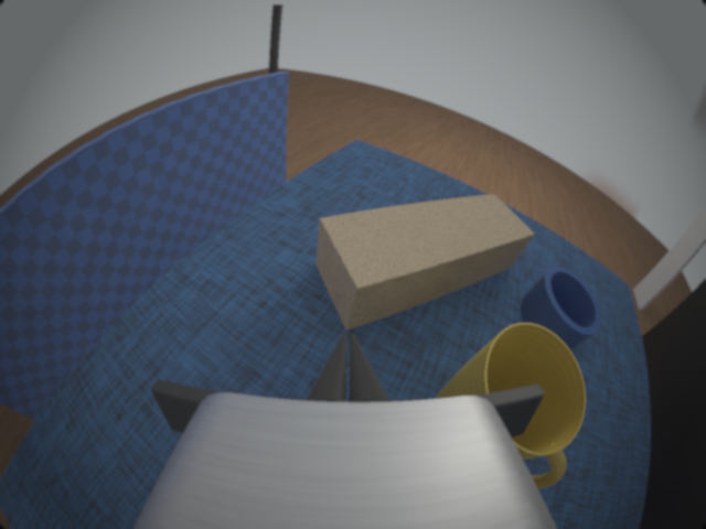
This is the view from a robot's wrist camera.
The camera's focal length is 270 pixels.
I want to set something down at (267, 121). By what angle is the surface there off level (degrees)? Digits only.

90

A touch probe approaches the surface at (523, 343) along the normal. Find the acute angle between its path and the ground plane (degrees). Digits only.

2

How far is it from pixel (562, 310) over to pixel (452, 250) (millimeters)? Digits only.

206

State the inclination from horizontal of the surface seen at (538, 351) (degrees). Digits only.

88

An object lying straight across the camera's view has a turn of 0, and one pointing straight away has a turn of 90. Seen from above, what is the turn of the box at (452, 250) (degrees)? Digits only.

24

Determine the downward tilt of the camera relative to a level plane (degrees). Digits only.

48

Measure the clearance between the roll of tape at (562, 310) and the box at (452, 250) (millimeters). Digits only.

40

